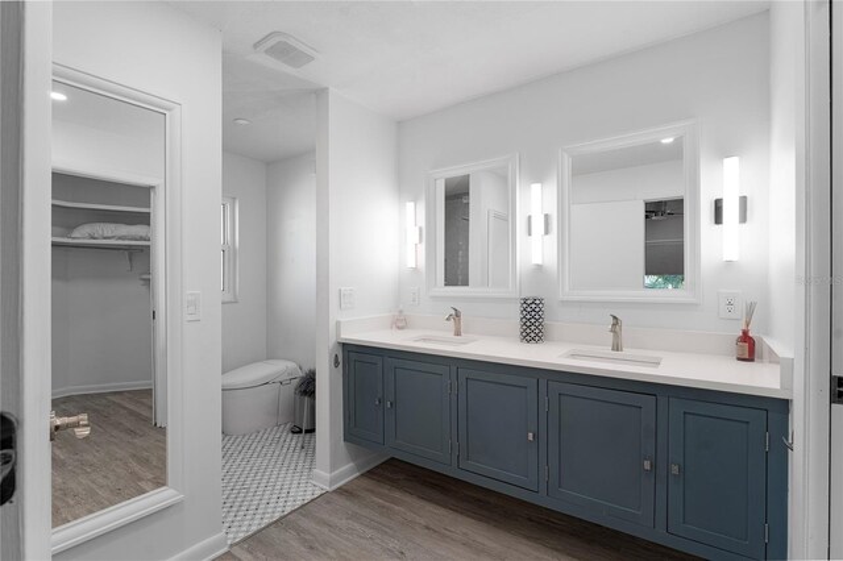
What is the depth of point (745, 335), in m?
1.762
